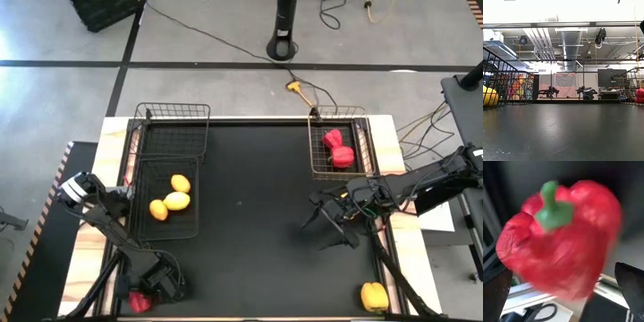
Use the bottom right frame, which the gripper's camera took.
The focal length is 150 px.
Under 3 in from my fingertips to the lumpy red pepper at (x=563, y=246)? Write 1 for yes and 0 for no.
1
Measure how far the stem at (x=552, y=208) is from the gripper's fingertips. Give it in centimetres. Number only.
5.3
